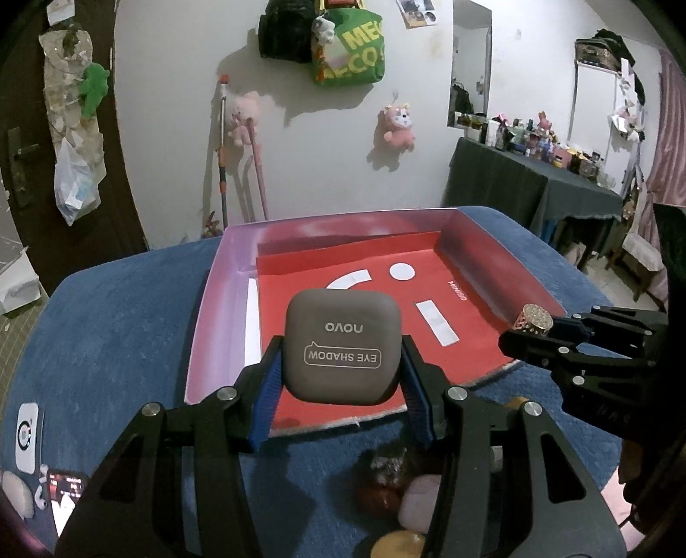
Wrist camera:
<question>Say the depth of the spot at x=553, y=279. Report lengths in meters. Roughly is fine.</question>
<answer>0.34 m</answer>
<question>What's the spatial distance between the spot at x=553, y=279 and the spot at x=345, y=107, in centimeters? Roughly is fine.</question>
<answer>117 cm</answer>
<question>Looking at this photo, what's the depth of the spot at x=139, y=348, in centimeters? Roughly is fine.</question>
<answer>23 cm</answer>
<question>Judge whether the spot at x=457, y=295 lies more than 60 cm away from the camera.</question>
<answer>no</answer>
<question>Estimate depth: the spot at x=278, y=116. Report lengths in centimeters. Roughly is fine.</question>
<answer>106 cm</answer>
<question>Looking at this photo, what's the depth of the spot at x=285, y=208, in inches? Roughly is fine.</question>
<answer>54 in</answer>
